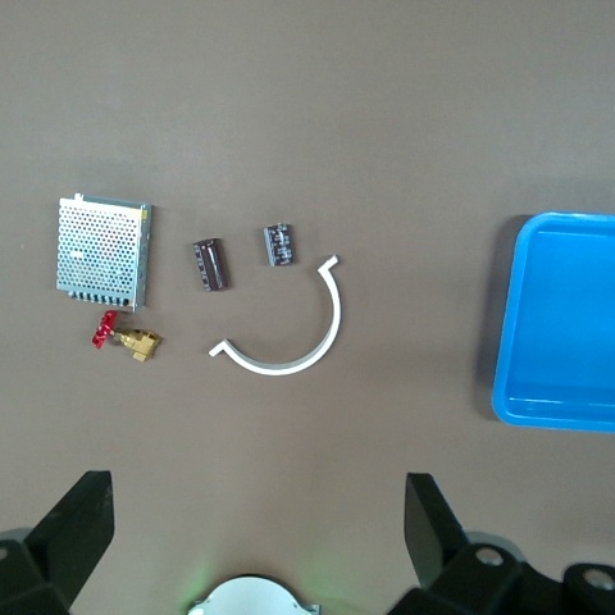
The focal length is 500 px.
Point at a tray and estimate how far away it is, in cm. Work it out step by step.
Location: (597, 346)
Edges: (592, 429), (606, 216)
Span in pixels = √((606 - 592)² + (429 - 216)²) = 213 px
Real span ≈ 26.3 cm
Depth = focal length · real span / span in pixels = 500 · 26.3 / 213 = 61.7 cm
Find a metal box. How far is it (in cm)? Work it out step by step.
Location: (101, 231)
Edges: (98, 302), (106, 199)
Span in pixels = √((106 - 98)² + (302 - 199)²) = 103 px
Real span ≈ 12.5 cm
Depth = focal length · real span / span in pixels = 500 · 12.5 / 103 = 60.7 cm
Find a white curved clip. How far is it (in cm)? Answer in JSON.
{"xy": [255, 365], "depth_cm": 63.1}
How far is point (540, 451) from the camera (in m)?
0.659
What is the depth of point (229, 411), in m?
0.666
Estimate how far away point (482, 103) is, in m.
0.573
